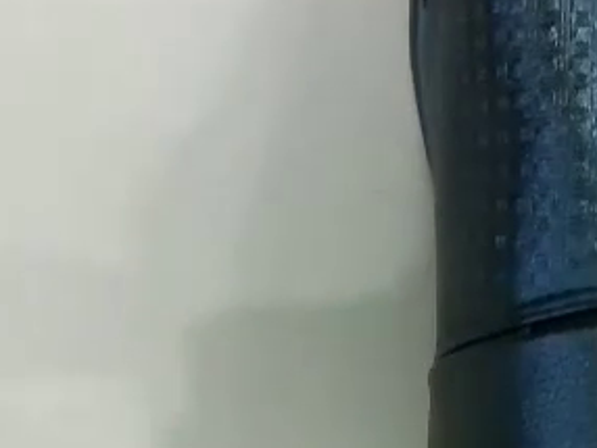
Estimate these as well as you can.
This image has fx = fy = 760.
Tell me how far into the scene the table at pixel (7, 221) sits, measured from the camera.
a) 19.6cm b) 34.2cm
a) 19.6cm
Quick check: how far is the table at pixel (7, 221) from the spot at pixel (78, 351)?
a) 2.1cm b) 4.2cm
b) 4.2cm
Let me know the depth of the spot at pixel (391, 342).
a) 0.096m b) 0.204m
b) 0.204m
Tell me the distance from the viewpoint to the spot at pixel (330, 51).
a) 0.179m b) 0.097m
a) 0.179m
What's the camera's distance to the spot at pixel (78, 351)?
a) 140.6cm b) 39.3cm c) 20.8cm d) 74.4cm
c) 20.8cm
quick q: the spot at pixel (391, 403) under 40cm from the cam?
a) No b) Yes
b) Yes
